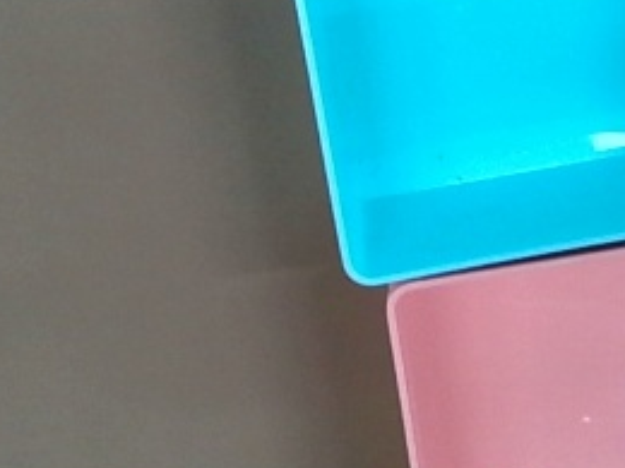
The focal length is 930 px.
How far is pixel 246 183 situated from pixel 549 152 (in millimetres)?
184

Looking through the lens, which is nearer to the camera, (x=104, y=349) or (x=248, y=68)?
(x=248, y=68)

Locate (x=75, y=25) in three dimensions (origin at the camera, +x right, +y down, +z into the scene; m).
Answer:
(-0.138, -0.122, 0.529)

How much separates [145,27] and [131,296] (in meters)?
0.171

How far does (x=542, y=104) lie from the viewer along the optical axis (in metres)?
0.555

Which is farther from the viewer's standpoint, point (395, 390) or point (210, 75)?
point (395, 390)

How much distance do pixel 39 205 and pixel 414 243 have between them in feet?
0.758

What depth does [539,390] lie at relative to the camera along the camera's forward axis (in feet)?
2.038

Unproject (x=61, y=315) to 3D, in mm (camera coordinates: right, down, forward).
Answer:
(-160, 51, 594)

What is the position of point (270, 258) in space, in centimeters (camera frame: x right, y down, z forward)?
(-2.7, 1.4, 58.4)

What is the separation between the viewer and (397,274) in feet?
1.575

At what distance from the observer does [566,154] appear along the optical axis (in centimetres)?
56.6

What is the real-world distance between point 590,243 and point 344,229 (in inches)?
4.91

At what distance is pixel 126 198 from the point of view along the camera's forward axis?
0.567 meters

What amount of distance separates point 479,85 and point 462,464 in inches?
10.18

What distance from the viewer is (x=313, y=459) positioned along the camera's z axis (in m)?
0.636

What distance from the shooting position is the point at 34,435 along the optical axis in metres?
0.625

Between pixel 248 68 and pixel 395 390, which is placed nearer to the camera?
pixel 248 68

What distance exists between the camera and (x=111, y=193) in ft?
1.856

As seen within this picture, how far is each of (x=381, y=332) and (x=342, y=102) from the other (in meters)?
0.153

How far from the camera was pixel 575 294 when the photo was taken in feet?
1.962
